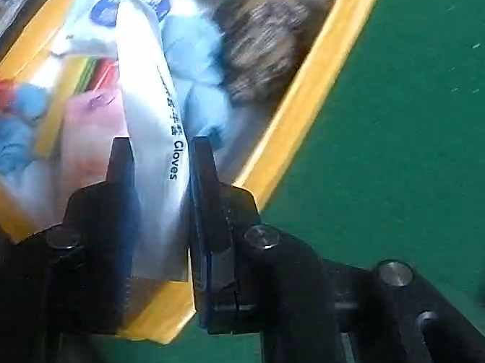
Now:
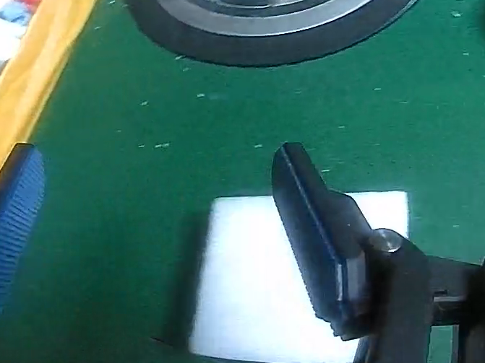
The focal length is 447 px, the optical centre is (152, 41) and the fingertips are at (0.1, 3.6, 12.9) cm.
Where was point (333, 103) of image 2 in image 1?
out of view
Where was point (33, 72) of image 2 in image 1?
out of view
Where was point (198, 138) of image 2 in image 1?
out of view
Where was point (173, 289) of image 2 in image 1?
out of view
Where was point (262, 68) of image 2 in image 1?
out of view
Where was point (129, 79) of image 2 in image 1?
[455, 16]
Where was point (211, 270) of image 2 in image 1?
out of view
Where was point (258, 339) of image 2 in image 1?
out of view
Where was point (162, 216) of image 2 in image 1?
out of view
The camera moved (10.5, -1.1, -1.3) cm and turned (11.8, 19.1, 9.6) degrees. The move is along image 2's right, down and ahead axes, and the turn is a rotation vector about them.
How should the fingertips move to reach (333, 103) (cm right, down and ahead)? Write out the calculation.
In image 1: out of view, so can't triangulate
Depth ≈ 19.8 cm
Right of the camera ≈ 8.6 cm
Down from the camera ≈ 2.9 cm
Offset = (right, down, depth) − fingertips = (8.6, 2.9, 19.8) − (0.1, 3.6, 12.9) = (8.5, -0.7, 6.9) cm
Between the fingers? no
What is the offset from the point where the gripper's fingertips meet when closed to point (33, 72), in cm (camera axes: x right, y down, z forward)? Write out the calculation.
In image 1: out of view, so can't triangulate
Depth ≈ 26.4 cm
Right of the camera ≈ -7.2 cm
Down from the camera ≈ 1.9 cm
Offset = (right, down, depth) − fingertips = (-7.2, 1.9, 26.4) − (0.1, 3.6, 12.9) = (-7.3, -1.7, 13.5) cm
Between the fingers? no
